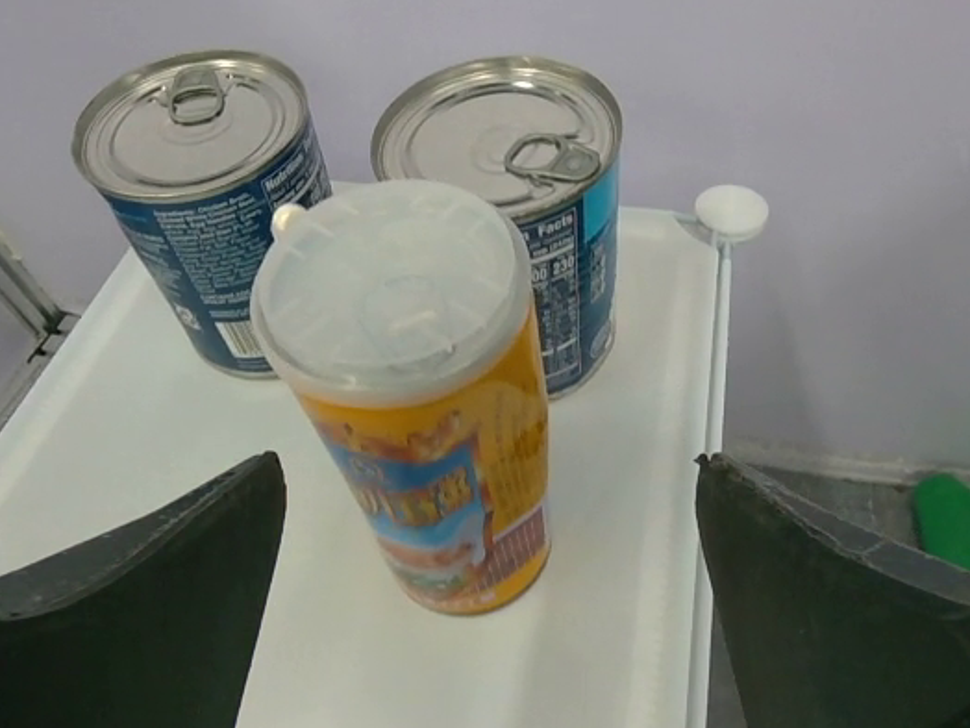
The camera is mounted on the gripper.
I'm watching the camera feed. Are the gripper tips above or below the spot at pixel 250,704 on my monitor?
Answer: In the photo, the gripper tips are above the spot at pixel 250,704.
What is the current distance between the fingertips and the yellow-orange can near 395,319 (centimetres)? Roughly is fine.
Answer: Close to 4 cm.
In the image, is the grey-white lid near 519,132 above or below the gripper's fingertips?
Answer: In the image, the grey-white lid near 519,132 is above the gripper's fingertips.
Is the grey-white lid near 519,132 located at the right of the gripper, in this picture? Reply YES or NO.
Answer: YES.
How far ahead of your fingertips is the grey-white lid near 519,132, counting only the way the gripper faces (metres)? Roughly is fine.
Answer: Still 0.15 m.
